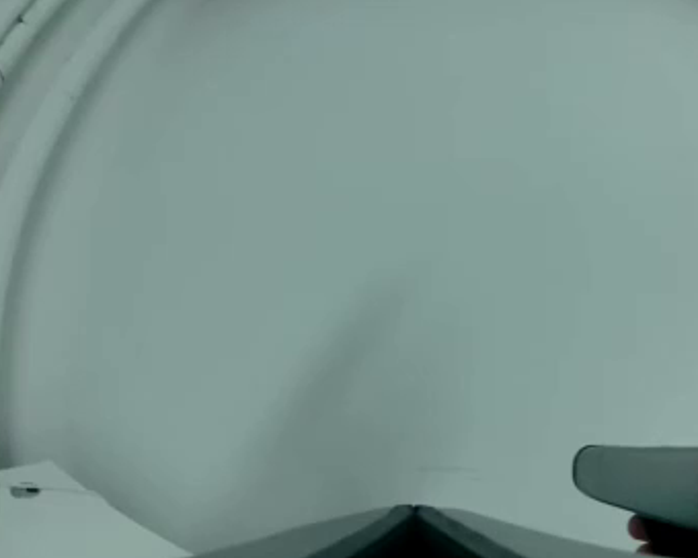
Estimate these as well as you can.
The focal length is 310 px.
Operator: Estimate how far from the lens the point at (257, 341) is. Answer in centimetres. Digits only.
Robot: 55.2
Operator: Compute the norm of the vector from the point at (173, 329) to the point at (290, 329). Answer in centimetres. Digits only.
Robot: 26.4
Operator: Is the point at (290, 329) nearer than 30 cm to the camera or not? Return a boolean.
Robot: false
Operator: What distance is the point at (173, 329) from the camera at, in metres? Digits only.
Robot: 0.609
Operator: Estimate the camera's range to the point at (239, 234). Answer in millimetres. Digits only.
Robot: 625
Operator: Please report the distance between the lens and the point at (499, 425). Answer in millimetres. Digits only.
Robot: 409
